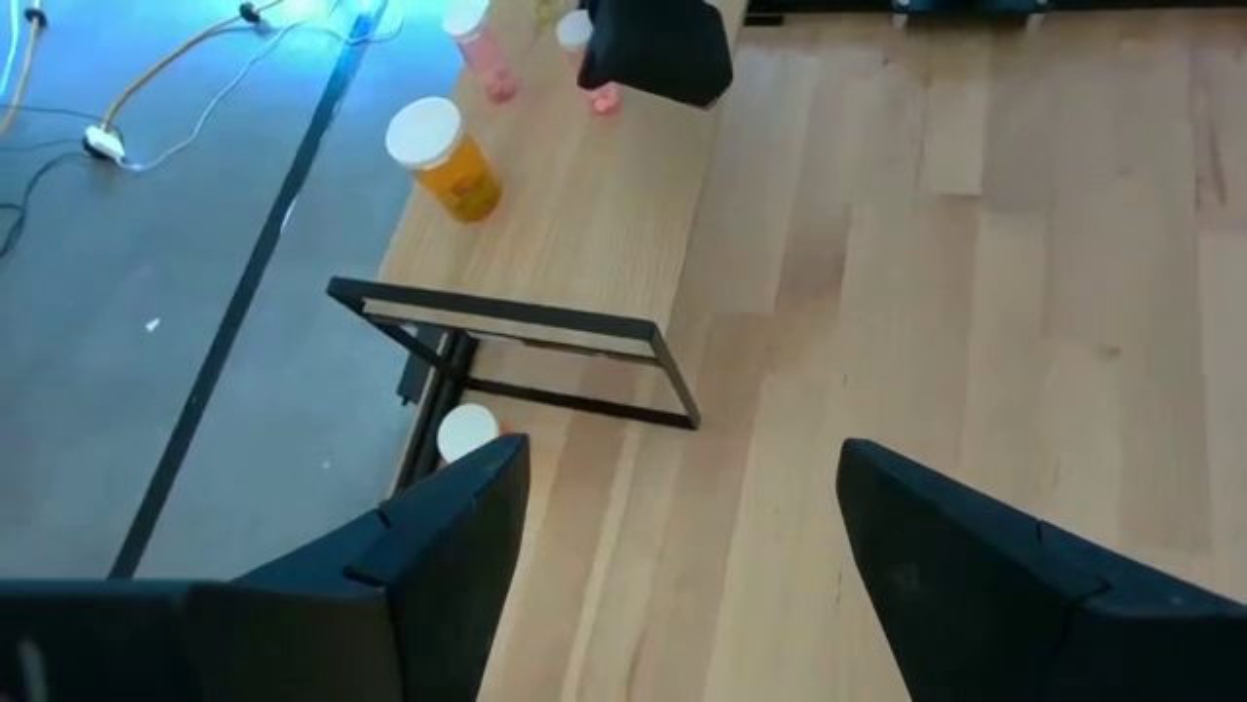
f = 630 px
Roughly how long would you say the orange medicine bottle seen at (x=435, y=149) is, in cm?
7.5 cm

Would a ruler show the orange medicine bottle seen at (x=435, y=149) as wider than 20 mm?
Yes

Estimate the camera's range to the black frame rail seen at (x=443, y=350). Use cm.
52.3 cm

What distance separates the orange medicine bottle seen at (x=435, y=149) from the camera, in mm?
355 mm

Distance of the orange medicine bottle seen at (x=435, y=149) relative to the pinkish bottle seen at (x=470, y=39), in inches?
3.5 in

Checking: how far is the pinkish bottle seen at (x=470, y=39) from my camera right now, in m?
0.392 m

